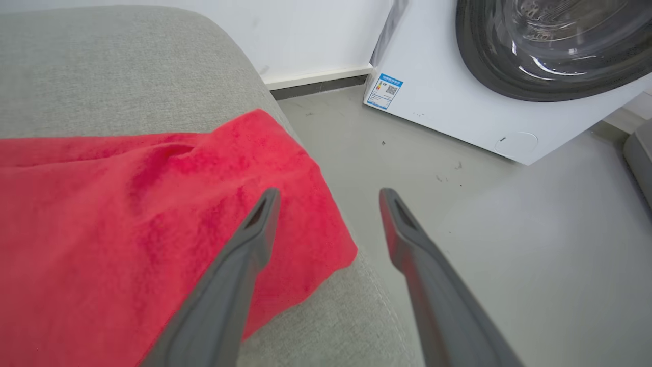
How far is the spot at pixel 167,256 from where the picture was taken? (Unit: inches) Close to 4.8 in.
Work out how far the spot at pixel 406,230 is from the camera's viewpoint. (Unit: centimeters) 8.1 cm, roughly.
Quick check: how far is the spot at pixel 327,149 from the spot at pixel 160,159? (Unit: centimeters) About 57.7 cm, straight-line.
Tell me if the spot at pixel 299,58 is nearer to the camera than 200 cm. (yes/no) yes
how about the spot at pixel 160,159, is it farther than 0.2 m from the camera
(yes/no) no
